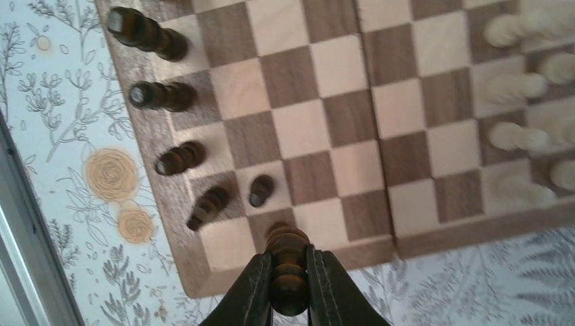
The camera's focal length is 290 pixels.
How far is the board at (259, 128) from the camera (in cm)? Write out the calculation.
Real size ≈ 14.3 cm
Opposite edges: (140, 151), (372, 107)
Size in the image = √((372 - 140)² + (151 - 107)²) = 236 px
Depth = focal length × real size / size in the image = 290 × 14.3 / 236 = 17.6 cm
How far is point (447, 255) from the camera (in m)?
0.215
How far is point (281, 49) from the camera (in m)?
0.166
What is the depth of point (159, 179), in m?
0.182
